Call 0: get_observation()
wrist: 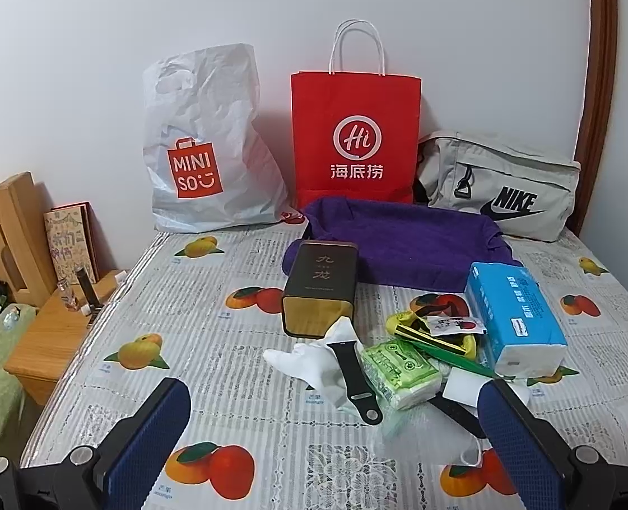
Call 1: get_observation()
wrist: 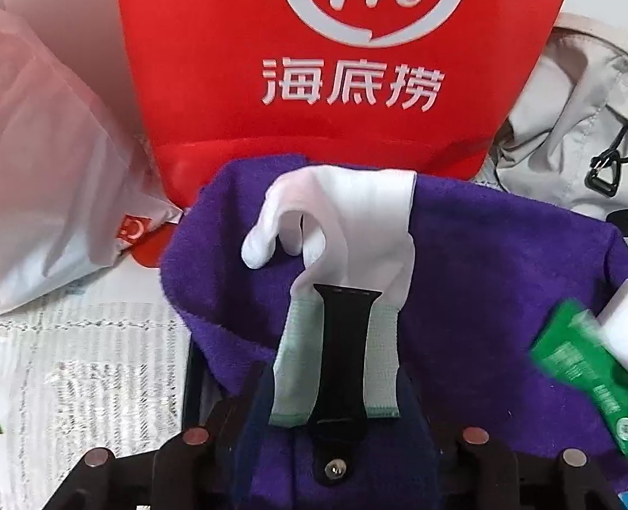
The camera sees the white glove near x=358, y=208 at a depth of 16.5cm.
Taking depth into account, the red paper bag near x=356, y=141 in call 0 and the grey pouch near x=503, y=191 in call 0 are 29.4cm apart.
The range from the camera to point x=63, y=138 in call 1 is 13.1cm.
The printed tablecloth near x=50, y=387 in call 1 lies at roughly 14.2cm from the camera.
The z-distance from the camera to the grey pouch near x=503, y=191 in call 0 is 57.5cm.
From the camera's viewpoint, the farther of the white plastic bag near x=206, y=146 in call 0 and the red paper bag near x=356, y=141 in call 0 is the red paper bag.
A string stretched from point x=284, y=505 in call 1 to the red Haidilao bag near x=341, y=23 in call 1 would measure 21.9cm.
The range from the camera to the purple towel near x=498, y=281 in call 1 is 21.1cm.
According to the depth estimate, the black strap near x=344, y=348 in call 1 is 14.5cm from the camera.
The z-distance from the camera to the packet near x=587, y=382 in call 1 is 16.2cm.
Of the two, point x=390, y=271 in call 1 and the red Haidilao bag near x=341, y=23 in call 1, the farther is point x=390, y=271 in call 1.
